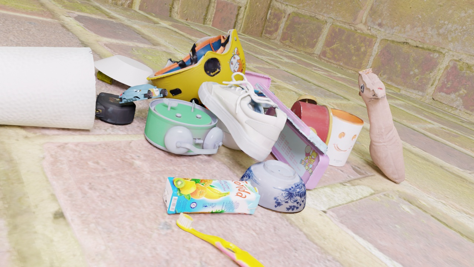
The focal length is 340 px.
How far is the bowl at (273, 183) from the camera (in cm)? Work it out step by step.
Edge pixels: (240, 180), (302, 180)
Actual size ~ 9.9 cm
Apparent size = 302 - 240 = 62 px
Distance = focal length * actual size / apparent size = 340 * 9.9 / 62 = 54.3 cm
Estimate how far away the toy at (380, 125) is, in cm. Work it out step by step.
Edge pixels: (370, 68), (391, 180)
Actual size ~ 24.7 cm
Apparent size = sqrt((391 - 370)**2 + (180 - 68)**2) = 114 px
Distance = focal length * actual size / apparent size = 340 * 24.7 / 114 = 73.7 cm
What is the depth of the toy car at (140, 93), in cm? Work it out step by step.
Edge pixels: (118, 97), (166, 90)
Actual size ~ 8.9 cm
Apparent size = sqrt((166 - 118)**2 + (97 - 90)**2) = 49 px
Distance = focal length * actual size / apparent size = 340 * 8.9 / 49 = 61.8 cm
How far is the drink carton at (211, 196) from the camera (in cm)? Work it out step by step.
Edge pixels: (163, 195), (260, 196)
Actual size ~ 13.0 cm
Apparent size = sqrt((260 - 163)**2 + (196 - 195)**2) = 97 px
Distance = focal length * actual size / apparent size = 340 * 13.0 / 97 = 45.6 cm
